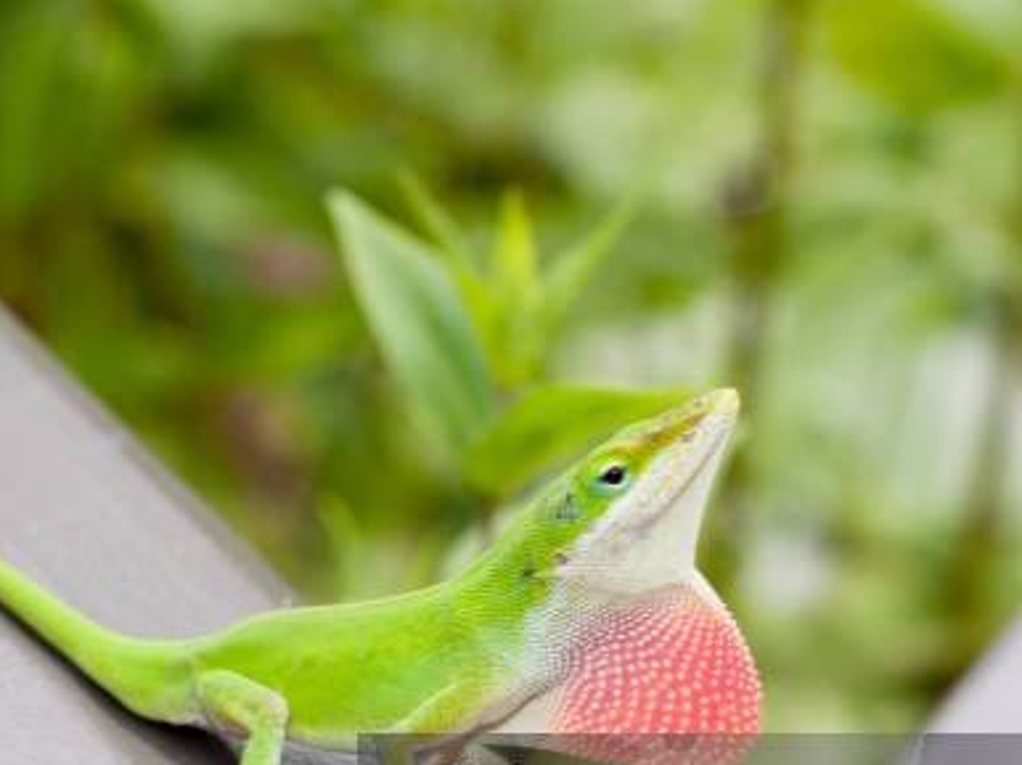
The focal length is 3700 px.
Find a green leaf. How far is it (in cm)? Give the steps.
Position in the image: (414, 321)
Opposite edges: (345, 191), (475, 435)
Size in pixels = sqrt((475 - 345)**2 + (435 - 191)**2) = 276 px
Physical size ~ 3.0 cm
Depth = focal length * physical size / size in pixels = 3700 * 3.0 / 276 = 40.2 cm
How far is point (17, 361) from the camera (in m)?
0.391
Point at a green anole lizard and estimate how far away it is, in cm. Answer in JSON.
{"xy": [419, 652], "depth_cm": 37.9}
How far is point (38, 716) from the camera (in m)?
0.345
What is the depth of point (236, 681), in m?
0.372
